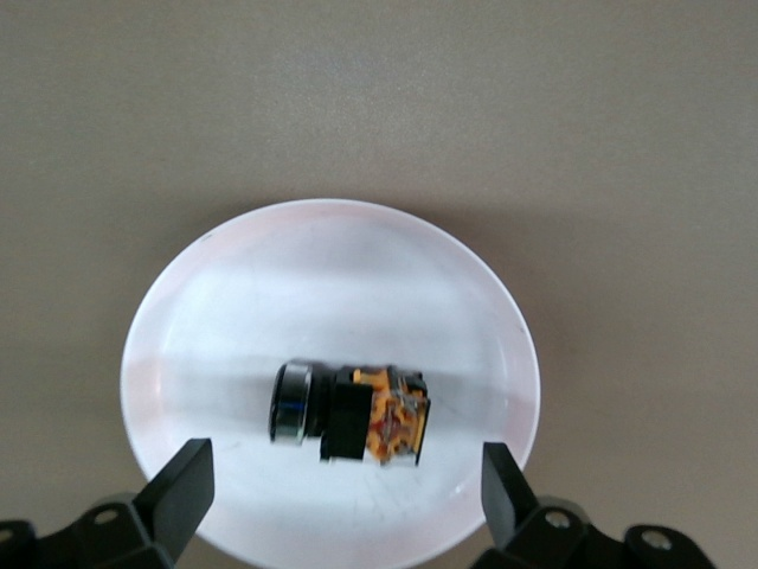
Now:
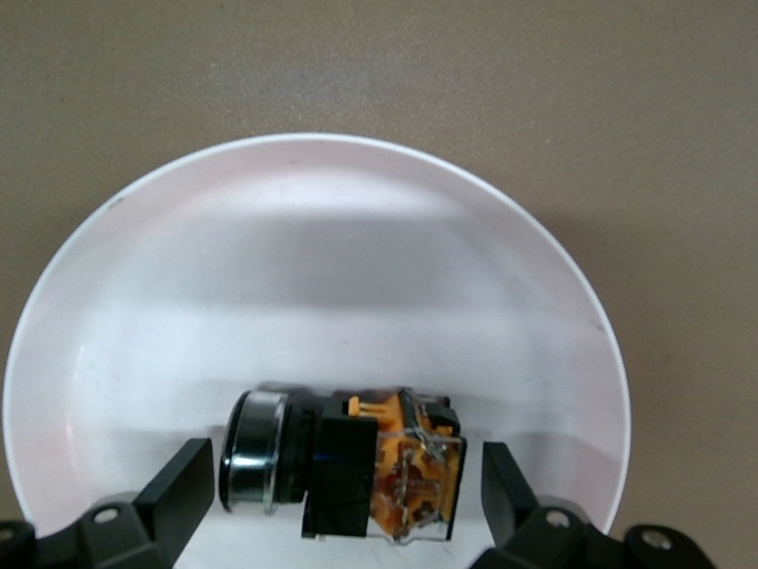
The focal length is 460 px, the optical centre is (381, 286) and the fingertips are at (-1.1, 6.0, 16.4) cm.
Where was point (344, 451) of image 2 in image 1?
[350, 406]
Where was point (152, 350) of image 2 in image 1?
[217, 332]
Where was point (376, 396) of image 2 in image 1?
[372, 370]
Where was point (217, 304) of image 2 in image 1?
[264, 303]
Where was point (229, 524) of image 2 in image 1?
[272, 450]
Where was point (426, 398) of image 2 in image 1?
[406, 373]
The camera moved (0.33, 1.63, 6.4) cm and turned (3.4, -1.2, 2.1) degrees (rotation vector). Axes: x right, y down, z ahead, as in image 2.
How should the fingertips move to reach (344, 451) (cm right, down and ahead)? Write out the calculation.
Match in image 1: (350, 406)
Lens distortion: small
With the camera's turn undone = (350, 406) rotated by (-3.4, 1.2, -2.1) degrees = (364, 436)
Shift in x = 364 - 344 = 20 px
Pixels from centre = 364 - 381 = -17 px
Depth = (focal length * move right - pixels from centre * move ahead) / shift = (460 * 0.33 - (-17) * 6.4) / 20 = (151.8 - (-108.8)) / 20 = 260.6 / 20 = 13.0 cm
Right of the camera = (x - centre x) * depth / focal length = (344 - 381) * 13.0 / 460 = -1.0 cm
Down from the camera = (y - centre y) * depth / focal length = (451 - 286) * 13.0 / 460 = 4.7 cm
Offset = (right, down, depth) - fingertips = (-1.0, 4.7, 13.0) - (-1.1, 6.0, 16.4) = (0.1, -1.3, -3.4) cm
Between the fingers? maybe
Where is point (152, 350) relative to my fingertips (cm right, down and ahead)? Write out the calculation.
Match in image 1: (217, 332)
Lens distortion: small
With the camera's turn undone = (217, 332) rotated by (-3.4, 1.2, -2.1) degrees = (229, 365)
Shift in x = 229 - 152 = 77 px
Pixels from centre = 229 - 381 = -152 px
Depth = (focal length * move right - pixels from centre * move ahead) / shift = (460 * 0.33 - (-152) * 6.4) / 77 = (151.8 - (-972.8)) / 77 = 1124.6 / 77 = 14.6 cm
Right of the camera = (x - centre x) * depth / focal length = (152 - 381) * 14.6 / 460 = -7.3 cm
Down from the camera = (y - centre y) * depth / focal length = (350 - 286) * 14.6 / 460 = 2.0 cm
Offset = (right, down, depth) - fingertips = (-7.3, 2.0, 14.6) - (-1.1, 6.0, 16.4) = (-6.2, -4.0, -1.8) cm
Between the fingers? no
